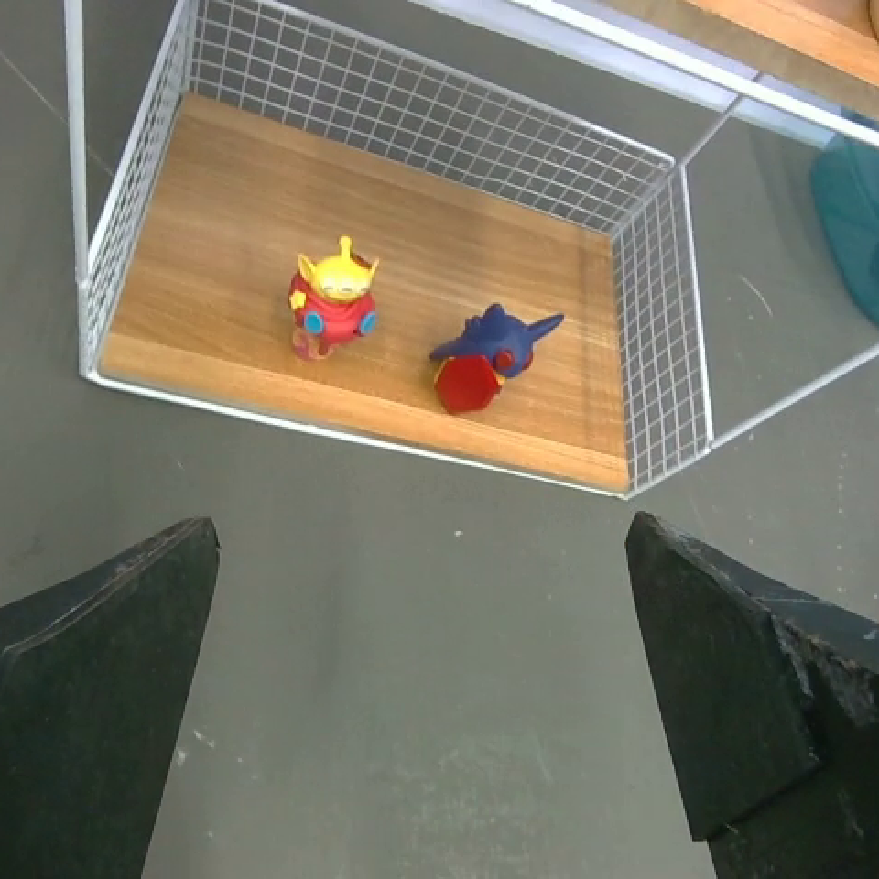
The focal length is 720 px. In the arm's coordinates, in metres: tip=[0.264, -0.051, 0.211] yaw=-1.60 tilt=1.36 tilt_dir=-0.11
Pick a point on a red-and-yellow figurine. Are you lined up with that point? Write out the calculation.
Red-and-yellow figurine: pixel (334, 306)
Where the gripper would land if lowered vertically: (261, 676)
Gap right in the image ≈ 0.006 m
Gap up in the image ≈ 0.151 m
Image right, in the arm's axes = (cos(yaw), sin(yaw)) = (cos(-1.60), sin(-1.60)) = (-0.029, -1.000)
Image up, in the arm's axes = (-sin(yaw), cos(yaw)) = (1.000, -0.029)
Move = gap right × image right + gap up × image up = 0.006 × (-0.029, -1.000) + 0.151 × (1.000, -0.029) = (0.151, -0.010) m
Goal = tip + move = (0.264, -0.051) + (0.151, -0.010) = (0.415, -0.061) m
Length of the move = √(0.151² + (-0.010)²) = 0.151 m
Lined up (within 0.02 m)? 0.151 ≥ 0.02, so no
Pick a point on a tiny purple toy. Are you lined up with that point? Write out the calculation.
Tiny purple toy: pixel (491, 352)
Where the gripper would land if lowered vertically: (261, 676)
Gap right in the image ≈ 0.085 m
Gap up in the image ≈ 0.147 m
Image right, in the arm's axes = (cos(yaw), sin(yaw)) = (cos(-1.60), sin(-1.60)) = (-0.029, -1.000)
Image up, in the arm's axes = (-sin(yaw), cos(yaw)) = (1.000, -0.029)
Move = gap right × image right + gap up × image up = 0.085 × (-0.029, -1.000) + 0.147 × (1.000, -0.029) = (0.145, -0.089) m
Goal = tip + move = (0.264, -0.051) + (0.145, -0.089) = (0.409, -0.140) m
Length of the move = √(0.145² + (-0.089)²) = 0.170 m
Lined up (within 0.02 m)? 0.170 ≥ 0.02, so no
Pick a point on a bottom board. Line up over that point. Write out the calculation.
Bottom board: pixel (255, 193)
Where the gripper would land if lowered vertically: (261, 676)
Gap right in the image ≈ -0.034 m
Gap up in the image ≈ 0.257 m
Image right, in the arm's axes = (cos(yaw), sin(yaw)) = (cos(-1.60), sin(-1.60)) = (-0.029, -1.000)
Image up, in the arm's axes = (-sin(yaw), cos(yaw)) = (1.000, -0.029)
Move = gap right × image right + gap up × image up = -0.034 × (-0.029, -1.000) + 0.257 × (1.000, -0.029) = (0.258, 0.027) m
Goal = tip + move = (0.264, -0.051) + (0.258, 0.027) = (0.522, -0.024) m
Length of the move = √(0.258² + 0.027²) = 0.259 m
Lined up before the move (within 0.02 m)? 0.259 ≥ 0.02, so no
